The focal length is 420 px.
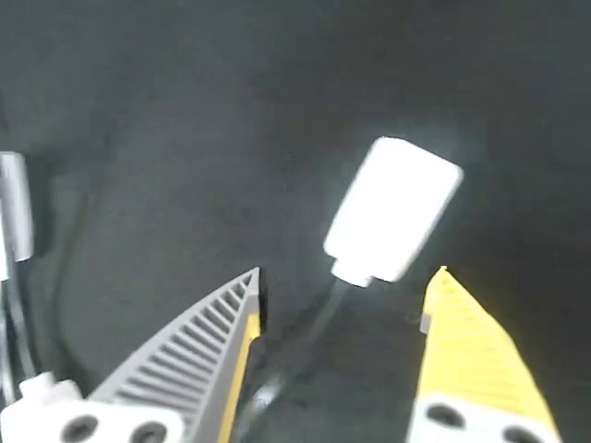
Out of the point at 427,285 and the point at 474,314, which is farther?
the point at 427,285

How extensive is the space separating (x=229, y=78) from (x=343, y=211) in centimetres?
7.1

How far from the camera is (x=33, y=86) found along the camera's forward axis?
181mm

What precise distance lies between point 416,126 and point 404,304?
0.234ft

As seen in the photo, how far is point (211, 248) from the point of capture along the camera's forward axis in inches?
7.08

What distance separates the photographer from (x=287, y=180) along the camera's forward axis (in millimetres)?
173

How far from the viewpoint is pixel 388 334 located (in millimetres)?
175

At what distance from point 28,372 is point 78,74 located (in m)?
0.138

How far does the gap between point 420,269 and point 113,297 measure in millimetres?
133

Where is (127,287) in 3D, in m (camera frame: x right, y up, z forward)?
(-0.070, -0.031, 0.186)

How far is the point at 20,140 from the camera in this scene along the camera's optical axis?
185mm

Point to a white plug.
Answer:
(392, 210)

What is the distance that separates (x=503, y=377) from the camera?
81 mm

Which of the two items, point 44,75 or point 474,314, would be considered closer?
point 474,314

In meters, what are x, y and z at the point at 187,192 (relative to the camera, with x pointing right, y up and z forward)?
(-0.041, 0.010, 0.178)

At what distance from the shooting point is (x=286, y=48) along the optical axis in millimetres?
167

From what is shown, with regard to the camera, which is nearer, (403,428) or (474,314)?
(474,314)

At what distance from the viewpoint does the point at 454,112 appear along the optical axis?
0.162 m
